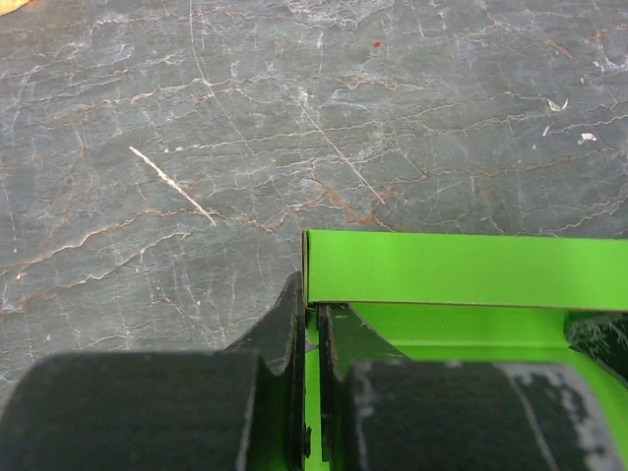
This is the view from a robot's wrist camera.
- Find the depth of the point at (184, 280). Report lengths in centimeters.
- 19.3 cm.
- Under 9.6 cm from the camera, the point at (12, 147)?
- No.
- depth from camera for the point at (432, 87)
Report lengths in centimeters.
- 22.2 cm.
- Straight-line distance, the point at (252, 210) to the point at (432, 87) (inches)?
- 5.0 in.
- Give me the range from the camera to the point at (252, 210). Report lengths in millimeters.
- 203 mm.
